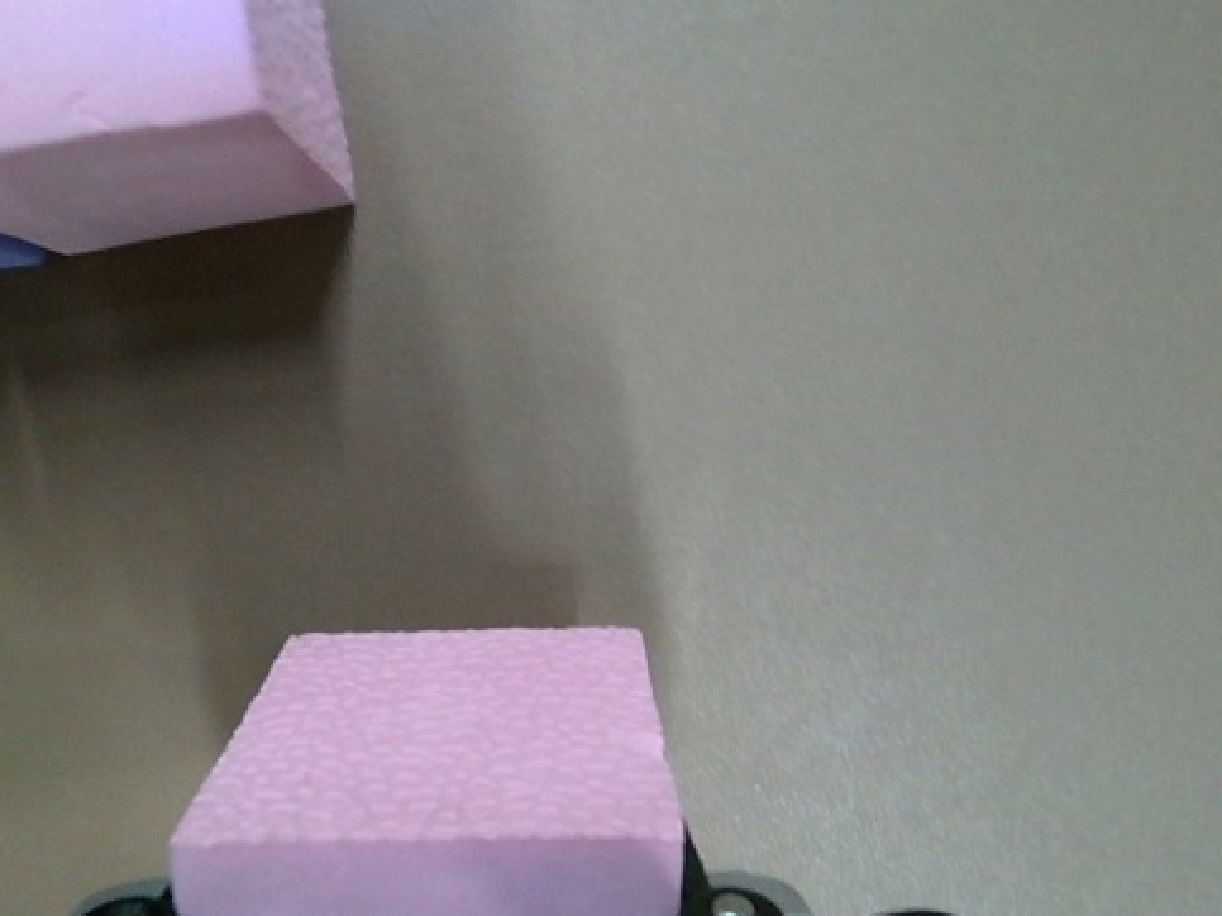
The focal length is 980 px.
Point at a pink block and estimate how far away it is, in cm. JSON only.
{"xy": [428, 843], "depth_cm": 10.6}
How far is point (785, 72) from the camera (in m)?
0.195
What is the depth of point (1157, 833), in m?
0.195
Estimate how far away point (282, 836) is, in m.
0.108
